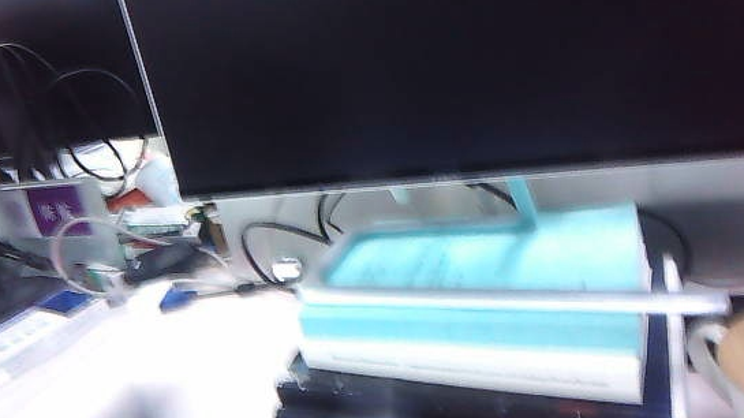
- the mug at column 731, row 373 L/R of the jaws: right
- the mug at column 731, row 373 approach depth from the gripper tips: 18.2 centimeters
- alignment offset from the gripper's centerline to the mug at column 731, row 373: 24.0 centimeters right; 22.0 centimeters down
